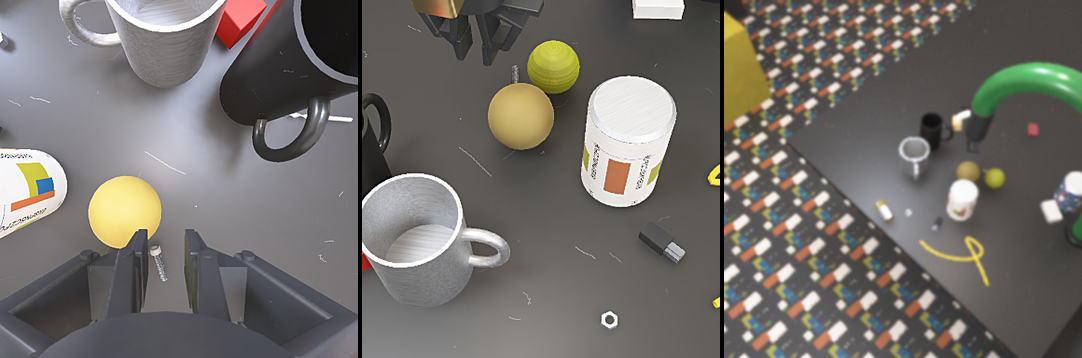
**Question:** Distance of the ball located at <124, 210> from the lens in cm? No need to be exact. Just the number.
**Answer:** 14

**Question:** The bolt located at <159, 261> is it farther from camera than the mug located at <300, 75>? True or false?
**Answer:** True.

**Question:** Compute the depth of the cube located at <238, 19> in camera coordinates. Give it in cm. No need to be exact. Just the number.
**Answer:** 16

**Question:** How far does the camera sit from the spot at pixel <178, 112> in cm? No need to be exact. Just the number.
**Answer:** 19

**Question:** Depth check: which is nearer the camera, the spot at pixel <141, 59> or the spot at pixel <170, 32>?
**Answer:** spot at pixel <170, 32>

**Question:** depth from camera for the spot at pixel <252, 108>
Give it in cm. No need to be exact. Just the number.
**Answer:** 15

